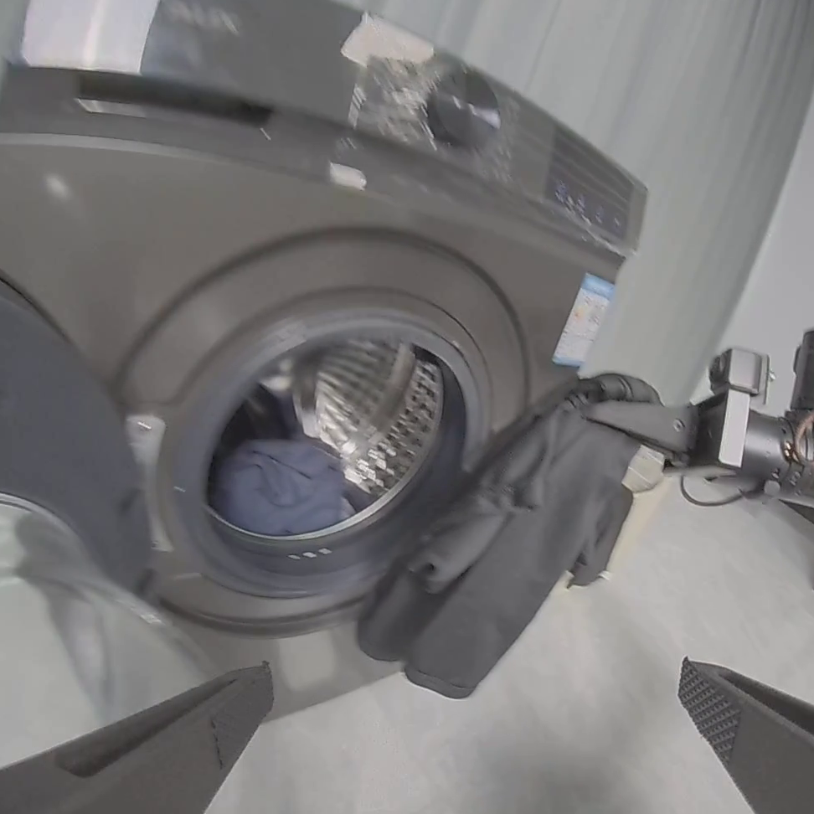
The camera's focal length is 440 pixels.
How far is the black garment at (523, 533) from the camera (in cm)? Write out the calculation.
Physical span ≈ 9.2 cm
Opposite edges: (468, 486), (568, 571)
Apparent span = √((568 - 468)² + (571 - 486)²) = 131 px
Distance = focal length × physical span / apparent span = 440 × 9.2 / 131 = 30.9 cm
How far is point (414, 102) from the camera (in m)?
0.25
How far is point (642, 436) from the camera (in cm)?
27.6
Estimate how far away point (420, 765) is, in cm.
59.3
